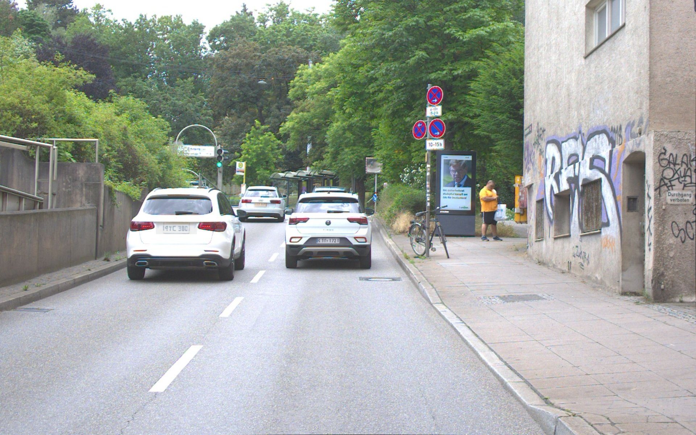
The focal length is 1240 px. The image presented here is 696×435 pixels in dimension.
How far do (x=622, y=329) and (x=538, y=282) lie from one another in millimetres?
6444

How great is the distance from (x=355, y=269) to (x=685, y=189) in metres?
10.7

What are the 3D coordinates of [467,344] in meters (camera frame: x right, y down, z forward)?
(1.28, 1.37, 13.00)

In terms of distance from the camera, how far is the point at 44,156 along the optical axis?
2514 cm

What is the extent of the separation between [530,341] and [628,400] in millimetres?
3915

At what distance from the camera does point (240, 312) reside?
1647 centimetres

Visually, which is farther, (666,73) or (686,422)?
(666,73)

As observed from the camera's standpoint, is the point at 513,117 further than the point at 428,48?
No

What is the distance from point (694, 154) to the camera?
15.7m

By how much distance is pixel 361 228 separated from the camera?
2444 cm

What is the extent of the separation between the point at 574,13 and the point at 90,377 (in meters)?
13.8

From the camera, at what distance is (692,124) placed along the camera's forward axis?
52.6 feet

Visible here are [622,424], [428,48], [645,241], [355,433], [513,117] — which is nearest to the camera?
[622,424]

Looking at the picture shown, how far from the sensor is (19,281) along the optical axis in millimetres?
17895

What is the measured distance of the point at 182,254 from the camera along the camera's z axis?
20.7m

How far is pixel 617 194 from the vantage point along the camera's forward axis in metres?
18.3

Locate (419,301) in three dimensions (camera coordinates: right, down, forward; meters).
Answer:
(1.10, 1.30, 18.36)

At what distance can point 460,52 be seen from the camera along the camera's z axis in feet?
125

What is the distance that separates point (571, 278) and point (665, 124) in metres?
4.65

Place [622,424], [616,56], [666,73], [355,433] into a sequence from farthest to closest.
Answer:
[616,56]
[666,73]
[355,433]
[622,424]

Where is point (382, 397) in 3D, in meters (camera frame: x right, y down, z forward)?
(0.28, 1.41, 9.56)

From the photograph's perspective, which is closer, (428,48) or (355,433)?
(355,433)

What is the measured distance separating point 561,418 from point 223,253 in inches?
520
